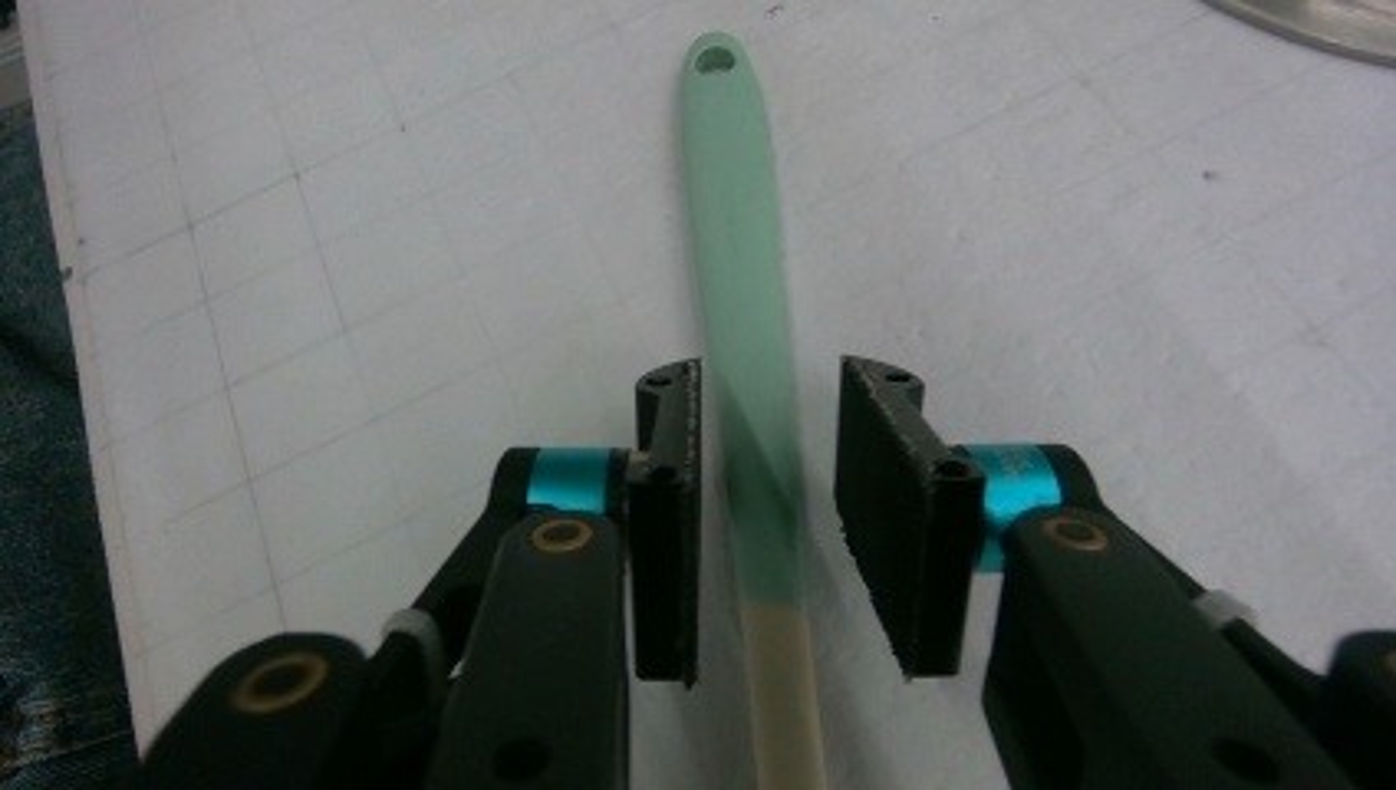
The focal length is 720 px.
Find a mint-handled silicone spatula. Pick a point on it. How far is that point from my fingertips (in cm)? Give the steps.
Where the fingertips would meet: pixel (754, 436), depth ≈ 11.2 cm
Mint-handled silicone spatula: pixel (735, 205), depth ≈ 12.9 cm
Forward = object depth - fingertip depth = 12.9 - 11.2 = 1.7 cm
Right of the fingertips ≈ -0.2 cm
Down from the fingertips ≈ -4.1 cm
Distance = sqrt(forward^2 + right^2 + down^2) = sqrt(1.7^2 + (-0.2)^2 + (-4.1)^2) = 4.4 cm
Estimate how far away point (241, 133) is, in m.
0.151
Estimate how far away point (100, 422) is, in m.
0.131
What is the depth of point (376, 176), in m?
0.143
